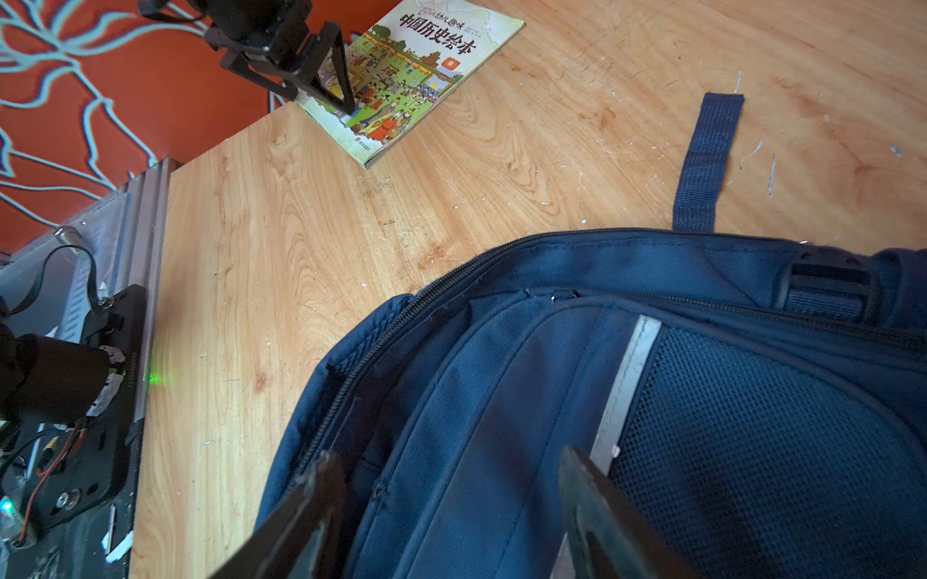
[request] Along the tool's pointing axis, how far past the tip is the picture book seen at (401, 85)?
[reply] 37.0 centimetres
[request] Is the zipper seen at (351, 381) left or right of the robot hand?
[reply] left
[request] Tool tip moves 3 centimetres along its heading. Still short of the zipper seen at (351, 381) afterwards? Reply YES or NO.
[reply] YES
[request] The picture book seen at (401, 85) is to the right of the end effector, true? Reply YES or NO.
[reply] NO
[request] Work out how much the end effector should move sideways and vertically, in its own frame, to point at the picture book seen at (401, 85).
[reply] left by 5.5 centimetres / up by 10.7 centimetres
